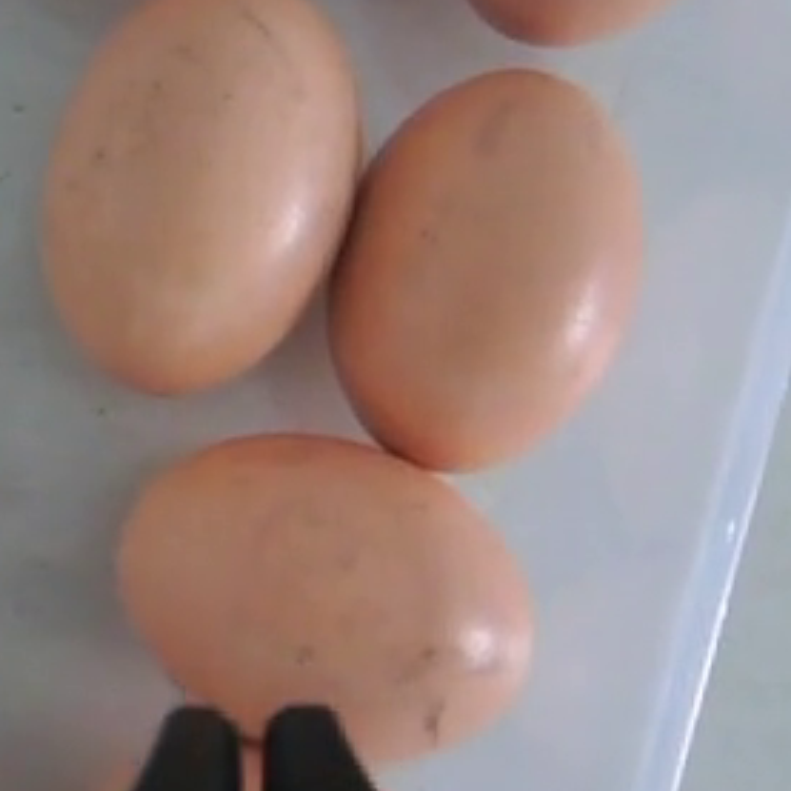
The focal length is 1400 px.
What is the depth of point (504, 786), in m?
0.224
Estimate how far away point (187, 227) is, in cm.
17.5
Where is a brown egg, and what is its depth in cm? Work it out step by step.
Pixel: (484, 292)
Endpoints: (427, 467), (552, 78)
Size in pixels = sqrt((552 - 427)^2 + (467 - 78)^2) = 409 px
Physical size ≈ 5.6 cm
Distance = focal length * physical size / size in pixels = 1400 * 5.6 / 409 = 19.2 cm
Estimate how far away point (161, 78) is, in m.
0.178
